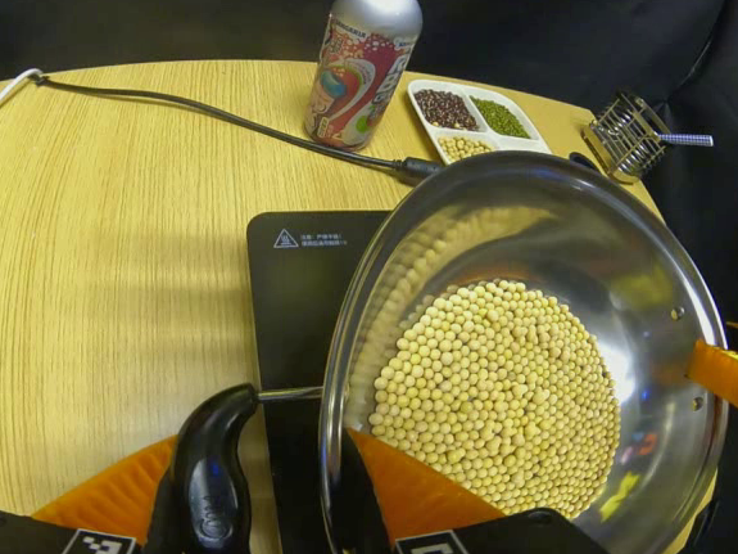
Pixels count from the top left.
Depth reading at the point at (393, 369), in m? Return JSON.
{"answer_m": 0.188}
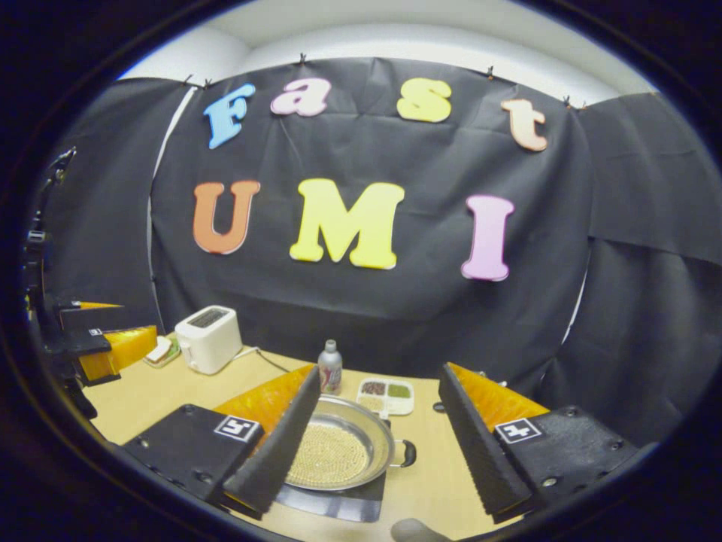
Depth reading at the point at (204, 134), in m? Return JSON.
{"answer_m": 0.813}
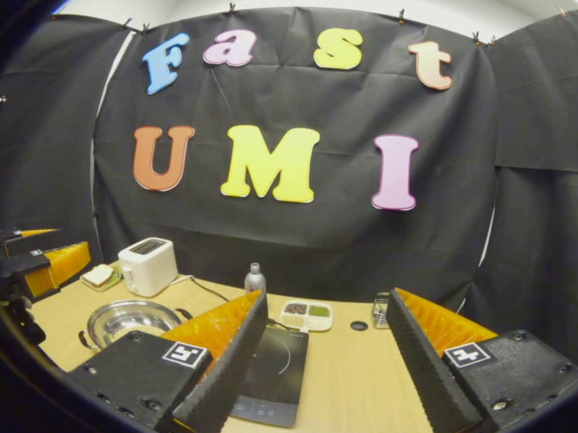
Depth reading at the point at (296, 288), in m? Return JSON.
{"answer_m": 0.941}
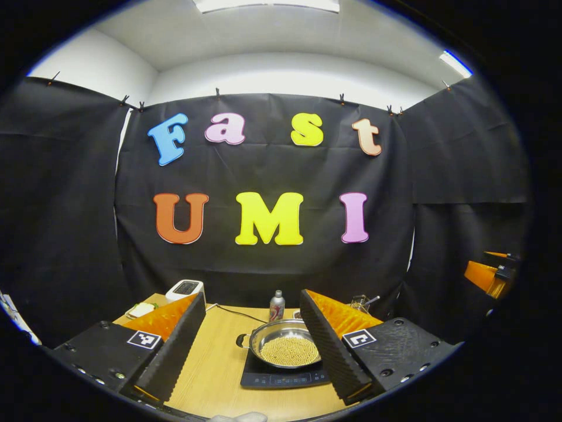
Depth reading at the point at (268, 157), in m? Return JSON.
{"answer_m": 0.933}
